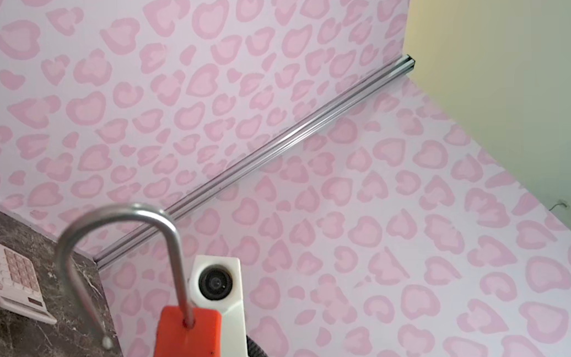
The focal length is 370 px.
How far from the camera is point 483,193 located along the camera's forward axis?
93.2 cm

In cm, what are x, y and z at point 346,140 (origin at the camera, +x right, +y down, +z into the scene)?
(14.0, -8.5, 101.2)

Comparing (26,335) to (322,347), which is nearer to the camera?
(26,335)

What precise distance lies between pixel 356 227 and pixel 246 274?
277 mm

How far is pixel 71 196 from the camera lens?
2.354ft

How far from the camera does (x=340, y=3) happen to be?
81.8cm

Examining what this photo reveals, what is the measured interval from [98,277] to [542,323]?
3.041ft

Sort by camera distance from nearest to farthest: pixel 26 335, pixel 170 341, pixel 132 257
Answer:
pixel 170 341, pixel 26 335, pixel 132 257

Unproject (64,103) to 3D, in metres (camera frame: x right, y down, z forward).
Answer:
(-0.377, -0.123, 0.574)

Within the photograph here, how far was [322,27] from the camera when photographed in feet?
2.740

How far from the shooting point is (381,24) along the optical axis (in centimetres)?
94.2

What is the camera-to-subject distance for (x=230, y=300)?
22.9cm

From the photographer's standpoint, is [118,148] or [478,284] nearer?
[118,148]

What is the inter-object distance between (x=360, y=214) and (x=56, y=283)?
68.8 cm

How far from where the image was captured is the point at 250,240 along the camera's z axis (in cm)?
92.7

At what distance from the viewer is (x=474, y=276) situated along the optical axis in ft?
2.828

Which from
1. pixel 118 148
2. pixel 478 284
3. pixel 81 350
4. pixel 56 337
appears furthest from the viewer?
pixel 478 284

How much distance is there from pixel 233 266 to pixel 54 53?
0.480 m

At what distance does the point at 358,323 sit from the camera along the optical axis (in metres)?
0.833

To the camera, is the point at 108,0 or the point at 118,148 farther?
the point at 118,148

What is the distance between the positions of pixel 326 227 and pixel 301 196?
0.313 feet

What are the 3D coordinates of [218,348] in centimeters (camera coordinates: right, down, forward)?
(-2.1, 5.1, 11.3)

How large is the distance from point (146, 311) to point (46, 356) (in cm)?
36.9
